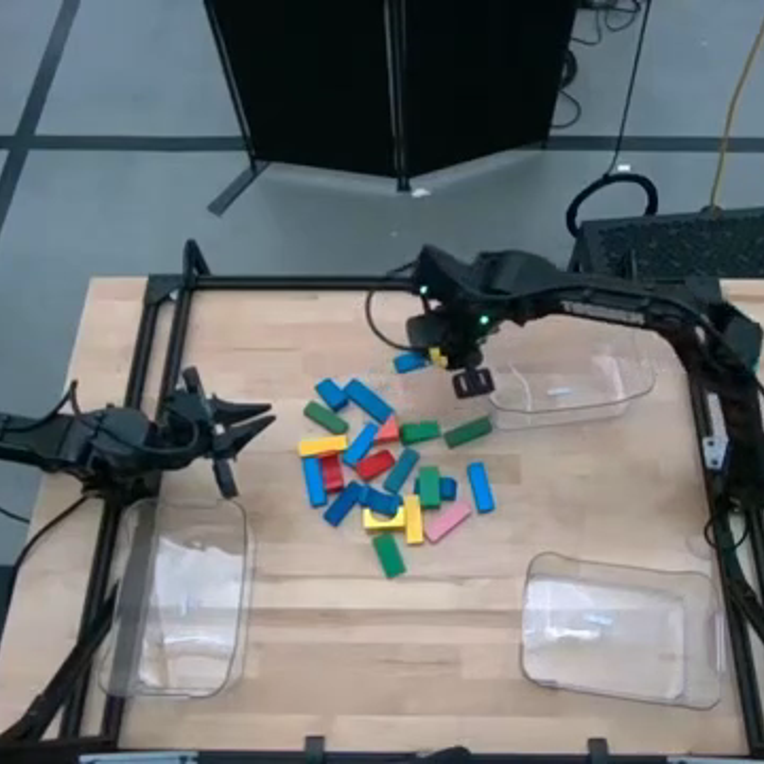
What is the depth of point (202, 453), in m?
0.878
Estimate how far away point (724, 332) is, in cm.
73.0
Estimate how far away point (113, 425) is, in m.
0.780
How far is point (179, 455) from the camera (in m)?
0.864
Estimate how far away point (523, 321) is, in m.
0.832
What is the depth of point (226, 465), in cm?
84.8
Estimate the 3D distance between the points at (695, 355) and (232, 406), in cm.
57.8
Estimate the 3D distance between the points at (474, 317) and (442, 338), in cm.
6.3
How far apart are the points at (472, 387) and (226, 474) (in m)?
0.337
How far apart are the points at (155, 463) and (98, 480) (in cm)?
10.2
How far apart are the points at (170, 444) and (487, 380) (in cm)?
41.9
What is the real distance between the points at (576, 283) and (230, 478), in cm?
47.8
